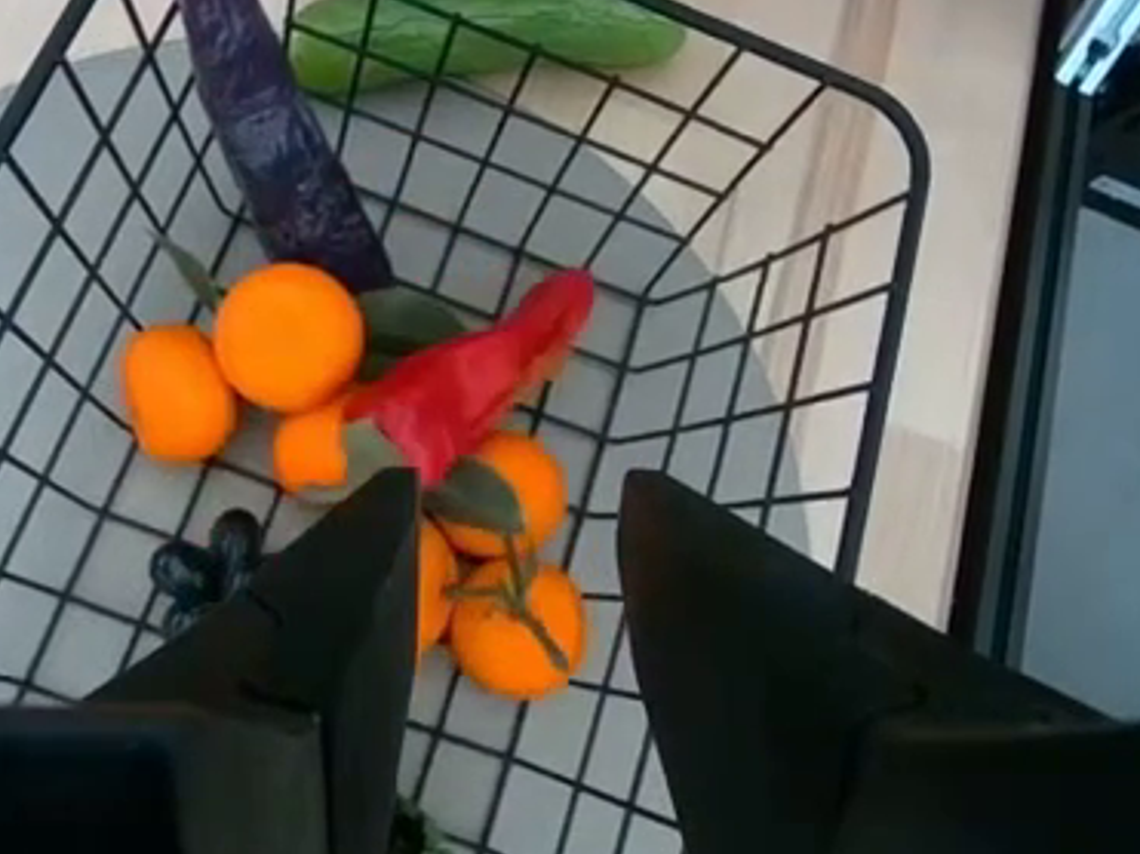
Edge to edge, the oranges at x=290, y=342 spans 45 mm.
